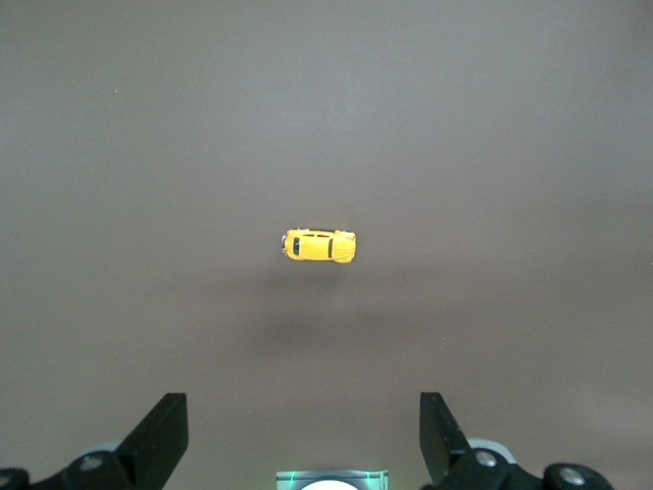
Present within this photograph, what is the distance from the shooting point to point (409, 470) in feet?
2.242

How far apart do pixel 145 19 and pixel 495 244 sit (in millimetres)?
600

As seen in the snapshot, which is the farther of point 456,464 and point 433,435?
point 433,435

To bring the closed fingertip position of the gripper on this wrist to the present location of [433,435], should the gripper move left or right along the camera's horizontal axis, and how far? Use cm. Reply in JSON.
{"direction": "right", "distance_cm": 4.6}

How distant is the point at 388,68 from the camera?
55.5 cm

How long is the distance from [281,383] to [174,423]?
53.3cm

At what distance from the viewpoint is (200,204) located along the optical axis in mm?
596

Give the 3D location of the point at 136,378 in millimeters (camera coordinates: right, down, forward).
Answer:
(-322, 214, 654)

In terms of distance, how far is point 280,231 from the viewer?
0.603 meters

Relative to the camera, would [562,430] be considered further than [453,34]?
Yes

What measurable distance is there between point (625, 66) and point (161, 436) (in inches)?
27.86

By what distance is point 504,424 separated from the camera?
66.3 centimetres

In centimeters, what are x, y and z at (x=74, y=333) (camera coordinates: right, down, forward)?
(-41.5, 13.7, 63.9)

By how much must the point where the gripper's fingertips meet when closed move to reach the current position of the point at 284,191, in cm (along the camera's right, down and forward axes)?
(-5.8, -14.9, 42.7)

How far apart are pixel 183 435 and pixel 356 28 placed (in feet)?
1.818

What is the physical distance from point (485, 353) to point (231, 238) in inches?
17.52

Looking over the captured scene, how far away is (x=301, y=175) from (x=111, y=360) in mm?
437

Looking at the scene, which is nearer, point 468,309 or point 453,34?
point 453,34

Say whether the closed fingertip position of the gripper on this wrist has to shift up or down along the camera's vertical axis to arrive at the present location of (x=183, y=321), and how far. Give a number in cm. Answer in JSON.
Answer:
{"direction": "down", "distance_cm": 5.3}

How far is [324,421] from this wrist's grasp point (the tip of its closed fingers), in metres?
0.551

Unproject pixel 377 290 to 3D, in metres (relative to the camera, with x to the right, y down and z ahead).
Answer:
(0.074, 0.064, 0.620)

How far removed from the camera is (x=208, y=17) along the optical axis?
0.544 meters

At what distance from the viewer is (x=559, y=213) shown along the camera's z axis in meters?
0.593

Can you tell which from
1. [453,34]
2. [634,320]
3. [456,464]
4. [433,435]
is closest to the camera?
[456,464]

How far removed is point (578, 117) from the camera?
1.855 feet

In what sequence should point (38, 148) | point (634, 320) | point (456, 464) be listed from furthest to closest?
point (634, 320) → point (38, 148) → point (456, 464)

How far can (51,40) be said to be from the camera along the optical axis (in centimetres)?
55.2
